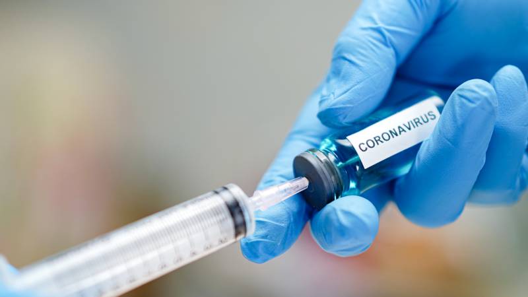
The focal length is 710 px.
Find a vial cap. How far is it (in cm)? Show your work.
Pixel: (315, 178)
Endpoints: (305, 152), (325, 204)
Apparent size = sqrt((325 - 305)^2 + (204 - 152)^2) = 56 px
True size ≈ 1.9 cm
Depth = focal length * true size / apparent size = 710 * 1.9 / 56 = 24.1 cm
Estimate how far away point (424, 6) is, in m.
0.27
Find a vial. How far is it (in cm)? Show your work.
Pixel: (368, 150)
Endpoints: (302, 193), (443, 103)
Apparent size = sqrt((443 - 302)^2 + (193 - 103)^2) = 167 px
True size ≈ 5.7 cm
Depth = focal length * true size / apparent size = 710 * 5.7 / 167 = 24.2 cm
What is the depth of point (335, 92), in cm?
25.5
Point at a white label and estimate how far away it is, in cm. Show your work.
Pixel: (396, 132)
Endpoints: (358, 153), (441, 99)
Apparent size = sqrt((441 - 358)^2 + (153 - 99)^2) = 99 px
True size ≈ 3.4 cm
Depth = focal length * true size / apparent size = 710 * 3.4 / 99 = 24.4 cm
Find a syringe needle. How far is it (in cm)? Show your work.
Pixel: (278, 193)
Endpoints: (253, 203), (307, 181)
Apparent size = sqrt((307 - 253)^2 + (203 - 181)^2) = 58 px
True size ≈ 1.9 cm
Depth = focal length * true size / apparent size = 710 * 1.9 / 58 = 23.3 cm
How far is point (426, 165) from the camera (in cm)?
24.5
